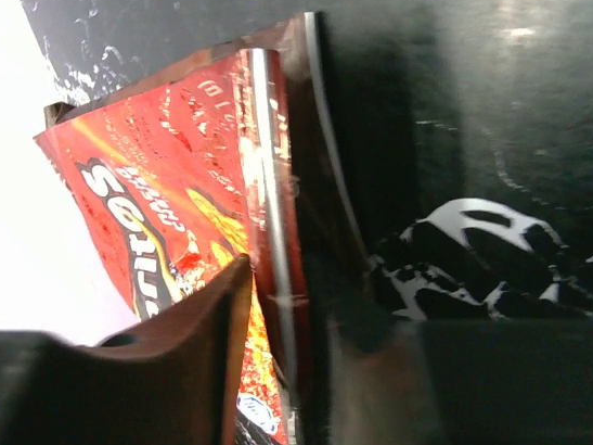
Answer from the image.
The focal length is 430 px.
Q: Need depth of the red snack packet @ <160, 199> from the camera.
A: about 7.1 inches
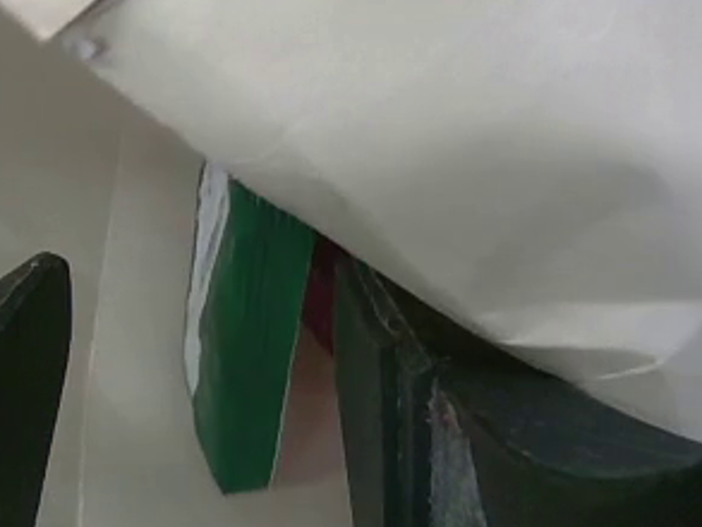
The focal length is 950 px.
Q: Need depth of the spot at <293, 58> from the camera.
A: about 3.9 inches
